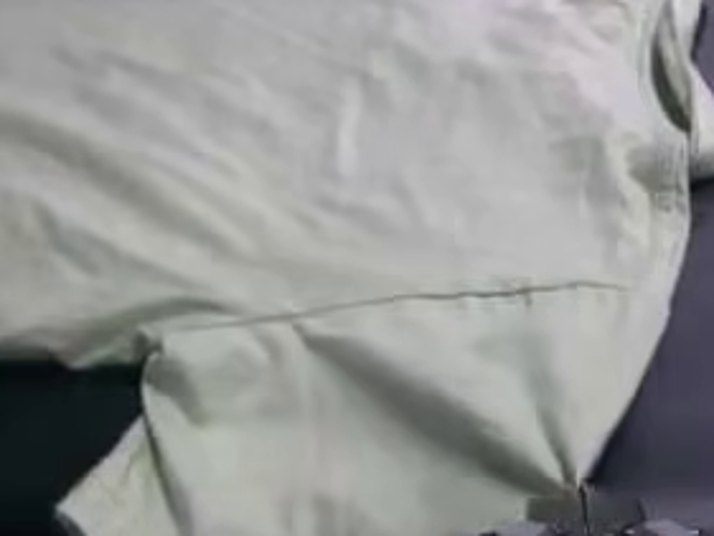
Which of the two, the spot at column 606, row 461 or the spot at column 697, row 74, is further from the camera? -> the spot at column 697, row 74
Which sits closer to the camera, the spot at column 527, row 135 or the spot at column 649, row 440, in this frame? -> the spot at column 649, row 440
What's the distance from my viewpoint to the spot at column 420, row 268? -> 33.9 cm
